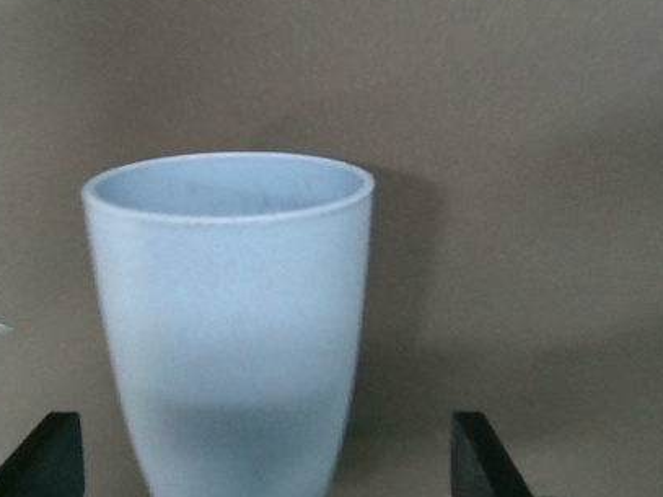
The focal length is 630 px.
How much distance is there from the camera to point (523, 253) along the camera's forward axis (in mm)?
201

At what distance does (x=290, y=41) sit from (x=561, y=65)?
0.273 feet

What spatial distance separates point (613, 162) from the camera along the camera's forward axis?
0.622 feet

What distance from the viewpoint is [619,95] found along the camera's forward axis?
18.5 centimetres

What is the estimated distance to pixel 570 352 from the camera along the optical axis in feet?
0.672

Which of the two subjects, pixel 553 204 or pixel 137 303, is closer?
pixel 137 303

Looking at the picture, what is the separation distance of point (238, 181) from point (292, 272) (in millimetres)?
60

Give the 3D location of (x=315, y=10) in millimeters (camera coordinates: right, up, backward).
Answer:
(-5, 76, -197)

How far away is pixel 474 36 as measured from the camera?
189 millimetres

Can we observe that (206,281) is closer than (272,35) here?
Yes

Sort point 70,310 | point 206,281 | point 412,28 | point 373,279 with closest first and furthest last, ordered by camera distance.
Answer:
point 206,281 < point 412,28 < point 373,279 < point 70,310

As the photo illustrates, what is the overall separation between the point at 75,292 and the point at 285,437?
4.48 inches

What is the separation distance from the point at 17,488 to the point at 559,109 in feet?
0.557

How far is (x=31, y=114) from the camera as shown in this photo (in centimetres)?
22.6

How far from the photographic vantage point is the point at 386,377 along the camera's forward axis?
0.720 feet

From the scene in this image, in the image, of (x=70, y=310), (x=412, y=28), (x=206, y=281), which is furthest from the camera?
(x=70, y=310)

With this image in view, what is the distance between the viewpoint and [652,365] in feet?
0.658

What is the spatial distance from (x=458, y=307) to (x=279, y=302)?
0.077 metres

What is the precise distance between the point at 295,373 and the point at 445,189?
0.253 feet

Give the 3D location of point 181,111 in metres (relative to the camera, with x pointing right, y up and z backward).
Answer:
(-0.052, 0.047, -0.214)

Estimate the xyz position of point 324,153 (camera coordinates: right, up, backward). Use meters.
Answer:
(-0.002, 0.031, -0.207)

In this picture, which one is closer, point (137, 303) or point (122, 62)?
point (137, 303)

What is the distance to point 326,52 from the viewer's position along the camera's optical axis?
199 mm
